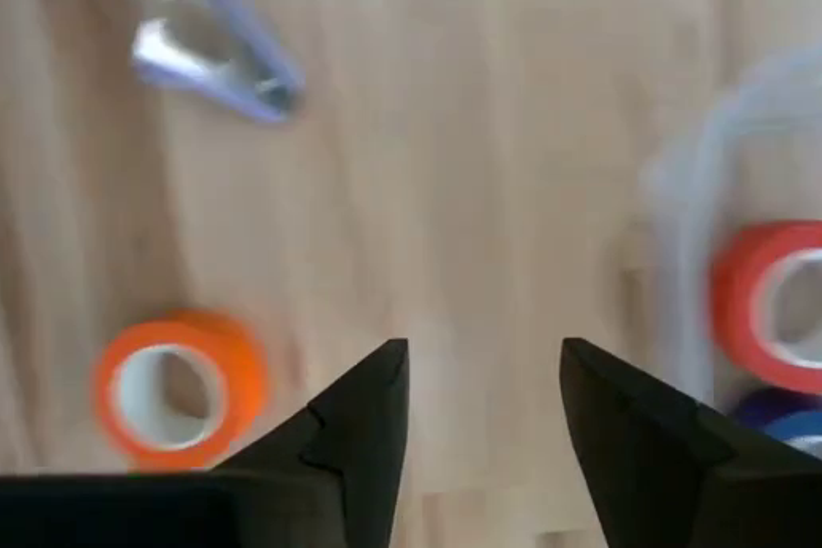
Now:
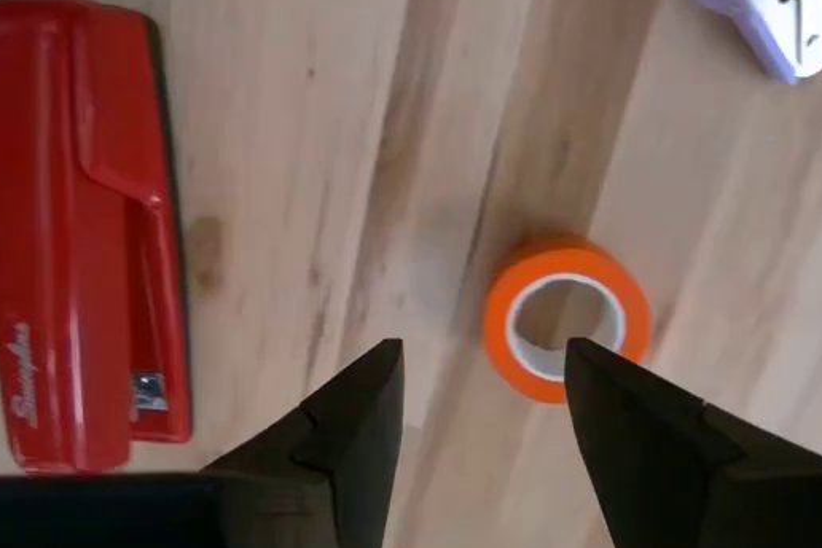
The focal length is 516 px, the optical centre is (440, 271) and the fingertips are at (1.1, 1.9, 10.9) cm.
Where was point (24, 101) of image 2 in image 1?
out of view
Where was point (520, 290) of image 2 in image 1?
[113, 371]
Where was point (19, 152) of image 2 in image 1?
out of view
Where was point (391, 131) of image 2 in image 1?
[3, 272]
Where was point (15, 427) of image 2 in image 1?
out of view
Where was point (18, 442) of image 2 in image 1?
out of view
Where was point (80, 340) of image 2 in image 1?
out of view
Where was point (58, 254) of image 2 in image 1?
out of view
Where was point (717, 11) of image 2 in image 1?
[190, 92]
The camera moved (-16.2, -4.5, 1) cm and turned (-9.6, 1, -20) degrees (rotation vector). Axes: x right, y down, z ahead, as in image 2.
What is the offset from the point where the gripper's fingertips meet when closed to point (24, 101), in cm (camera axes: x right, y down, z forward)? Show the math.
Same point in image 1: out of view, so can't triangulate
Depth by eye ≈ 16.2 cm
Right of the camera ≈ -13.2 cm
Down from the camera ≈ -5.4 cm
From the fingertips = (right, down, depth) - fingertips = (-13.2, -5.4, 16.2) - (1.1, 1.9, 10.9) = (-14.3, -7.3, 5.3) cm
Between the fingers? no
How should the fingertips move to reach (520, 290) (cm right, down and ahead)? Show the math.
Same point in image 1: (113, 371)
Lens distortion: small
With the camera's turn undone = (113, 371) rotated by (9.6, -1, 20) degrees = (101, 166)
Parallax in x = 101 - 520 = -419 px
Pixels from centre = 101 - 440 = -339 px
Depth = (focal length · move right - pixels from centre · move ahead) / parallax = (516 · (-16.2) - (-339) · 1) / (-419) = (-8359.2 - (-339)) / (-419) = -8020.2 / (-419) = 19.1 cm
Right of the camera = (x - centre x) · depth / focal length = (520 - 440) · 19.1 / 516 = 3.0 cm
Down from the camera = (y - centre y) · depth / focal length = (290 - 271) · 19.1 / 516 = 0.7 cm
From the fingertips = (right, down, depth) - fingertips = (3.0, 0.7, 19.1) - (1.1, 1.9, 10.9) = (1.9, -1.2, 8.2) cm
Between the fingers? no
